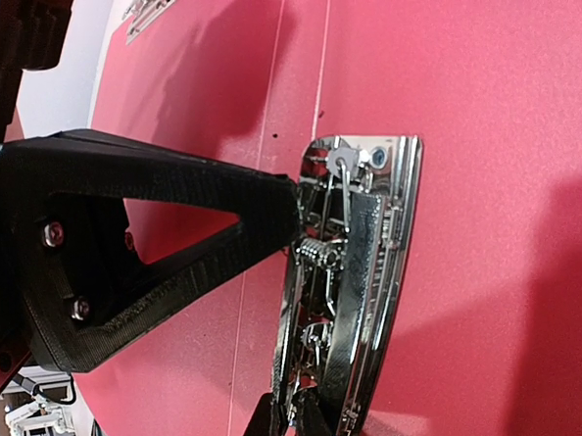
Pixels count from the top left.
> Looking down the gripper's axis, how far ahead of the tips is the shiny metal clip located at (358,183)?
Close to 14 mm.
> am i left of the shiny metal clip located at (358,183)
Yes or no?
Yes.
